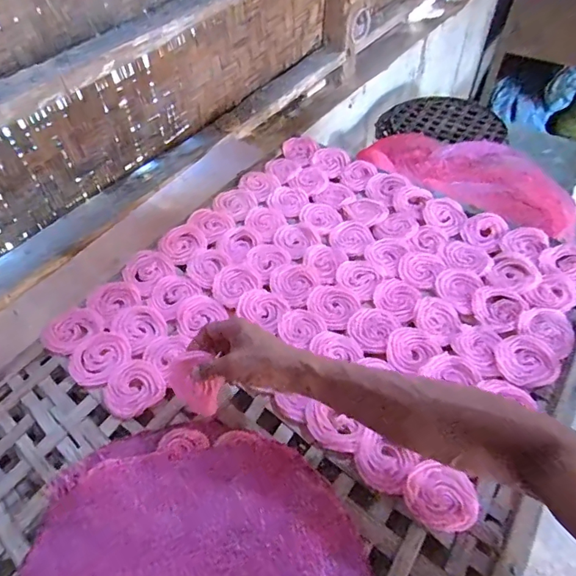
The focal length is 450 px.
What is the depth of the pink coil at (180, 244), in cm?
72.3
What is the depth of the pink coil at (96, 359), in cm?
60.0
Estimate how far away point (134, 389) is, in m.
0.558
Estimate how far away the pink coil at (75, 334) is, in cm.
62.2
